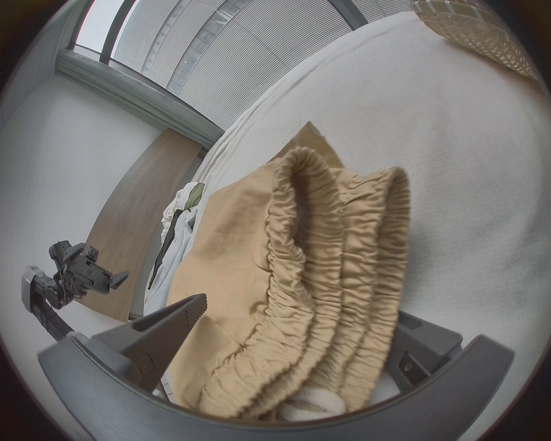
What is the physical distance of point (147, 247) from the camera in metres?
0.722

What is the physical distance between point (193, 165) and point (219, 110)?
52.5 cm

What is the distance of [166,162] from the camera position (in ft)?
3.094

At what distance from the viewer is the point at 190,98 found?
927mm

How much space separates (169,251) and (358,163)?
504mm

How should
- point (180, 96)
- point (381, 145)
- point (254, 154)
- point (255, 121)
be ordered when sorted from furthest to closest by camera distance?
point (180, 96) → point (255, 121) → point (254, 154) → point (381, 145)

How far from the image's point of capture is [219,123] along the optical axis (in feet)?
3.750

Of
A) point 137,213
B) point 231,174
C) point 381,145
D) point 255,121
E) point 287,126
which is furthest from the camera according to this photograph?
point 137,213

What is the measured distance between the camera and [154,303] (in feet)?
0.959

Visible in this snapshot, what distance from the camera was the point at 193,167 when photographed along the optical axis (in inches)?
43.16

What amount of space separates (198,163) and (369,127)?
1.348 meters

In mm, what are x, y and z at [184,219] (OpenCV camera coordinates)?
(-290, -6, 434)

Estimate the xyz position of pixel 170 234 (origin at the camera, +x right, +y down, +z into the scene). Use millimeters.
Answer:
(-356, 46, 444)

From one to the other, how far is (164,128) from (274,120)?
1.364 metres

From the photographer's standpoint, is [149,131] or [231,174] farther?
[149,131]

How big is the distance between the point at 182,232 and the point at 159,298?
0.199 meters

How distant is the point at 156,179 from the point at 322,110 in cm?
116.1

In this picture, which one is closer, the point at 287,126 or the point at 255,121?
the point at 287,126

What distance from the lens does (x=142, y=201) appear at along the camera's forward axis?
2.533ft

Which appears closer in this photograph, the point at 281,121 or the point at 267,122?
the point at 281,121

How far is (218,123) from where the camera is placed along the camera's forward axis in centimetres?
114.0

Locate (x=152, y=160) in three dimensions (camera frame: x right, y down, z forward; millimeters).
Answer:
(-921, -459, 870)

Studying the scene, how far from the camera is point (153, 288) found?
0.353 meters
